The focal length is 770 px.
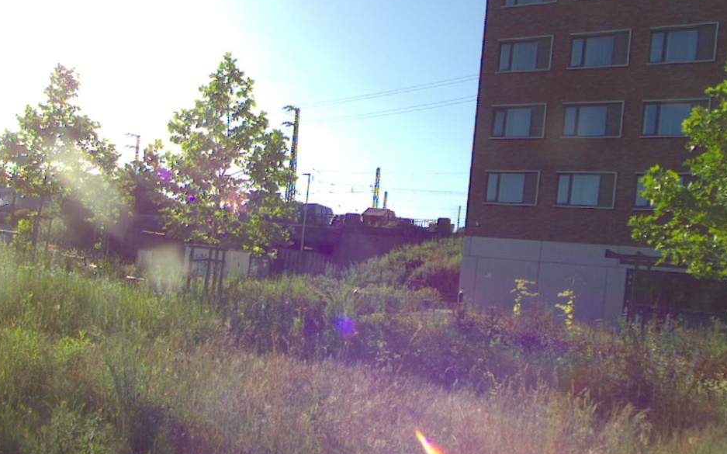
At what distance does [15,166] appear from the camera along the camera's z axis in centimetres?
2359

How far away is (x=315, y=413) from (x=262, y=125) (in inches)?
433

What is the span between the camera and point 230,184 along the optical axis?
1623 cm

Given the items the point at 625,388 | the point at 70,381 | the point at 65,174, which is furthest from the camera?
the point at 65,174

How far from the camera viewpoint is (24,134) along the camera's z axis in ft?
77.1

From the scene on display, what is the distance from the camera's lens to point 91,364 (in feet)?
21.0

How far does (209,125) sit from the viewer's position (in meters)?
16.4

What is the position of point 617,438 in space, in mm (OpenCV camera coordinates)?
(1769, 1446, 5637)

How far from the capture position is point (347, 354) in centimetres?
924

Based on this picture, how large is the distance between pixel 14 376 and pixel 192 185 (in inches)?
369

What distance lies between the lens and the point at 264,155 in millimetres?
17317

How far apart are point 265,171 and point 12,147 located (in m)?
10.9

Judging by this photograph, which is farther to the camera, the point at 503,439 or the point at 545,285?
the point at 545,285

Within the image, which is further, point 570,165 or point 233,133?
point 570,165

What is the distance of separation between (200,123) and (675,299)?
80.5 feet

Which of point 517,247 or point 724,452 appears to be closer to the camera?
point 724,452

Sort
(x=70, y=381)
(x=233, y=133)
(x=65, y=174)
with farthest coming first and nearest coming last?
(x=65, y=174)
(x=233, y=133)
(x=70, y=381)

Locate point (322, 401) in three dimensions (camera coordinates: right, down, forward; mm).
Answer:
(-396, 1570, 7108)

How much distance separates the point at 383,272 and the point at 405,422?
4364cm

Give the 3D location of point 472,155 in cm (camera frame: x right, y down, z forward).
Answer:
(505, -325, 3811)

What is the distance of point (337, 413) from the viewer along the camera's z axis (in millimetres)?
5942

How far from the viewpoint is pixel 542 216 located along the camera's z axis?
36484mm

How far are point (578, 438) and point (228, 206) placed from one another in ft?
37.3
